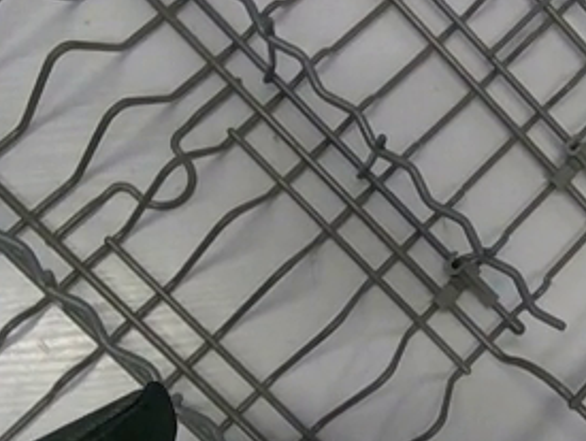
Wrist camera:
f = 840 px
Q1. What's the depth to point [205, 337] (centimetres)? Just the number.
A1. 36.3

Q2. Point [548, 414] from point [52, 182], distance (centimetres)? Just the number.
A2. 24.3

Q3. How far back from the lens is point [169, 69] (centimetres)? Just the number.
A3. 38.9

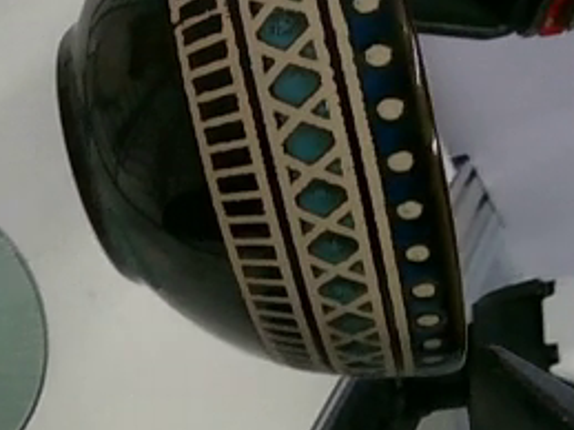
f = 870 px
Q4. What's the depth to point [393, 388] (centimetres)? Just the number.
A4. 63.4

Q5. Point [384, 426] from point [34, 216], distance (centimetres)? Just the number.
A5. 31.0

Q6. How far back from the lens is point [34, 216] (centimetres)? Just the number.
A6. 44.1

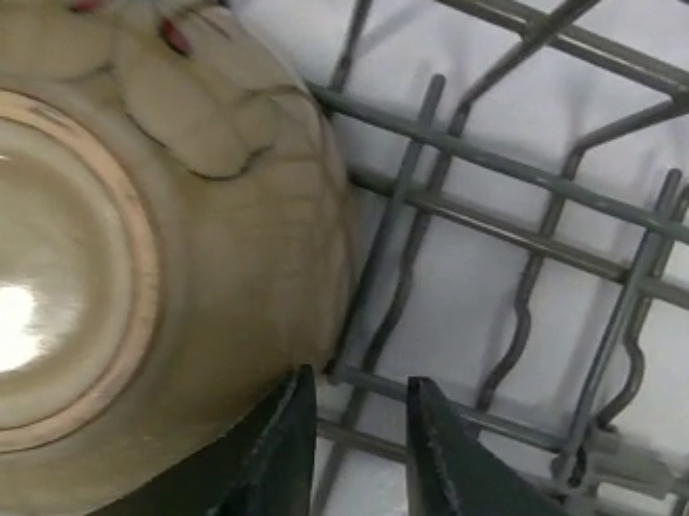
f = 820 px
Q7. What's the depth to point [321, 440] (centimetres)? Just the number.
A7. 19.3

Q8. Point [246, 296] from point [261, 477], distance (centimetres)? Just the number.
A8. 4.1

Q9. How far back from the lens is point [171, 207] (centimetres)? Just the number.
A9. 12.2

